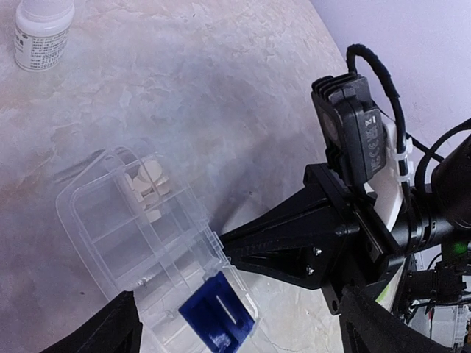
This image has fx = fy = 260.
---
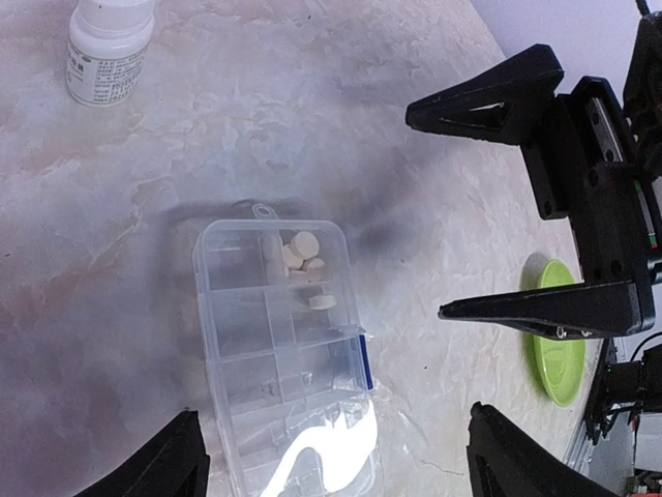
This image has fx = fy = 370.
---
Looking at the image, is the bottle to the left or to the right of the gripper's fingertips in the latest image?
left
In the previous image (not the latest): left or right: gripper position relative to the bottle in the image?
right
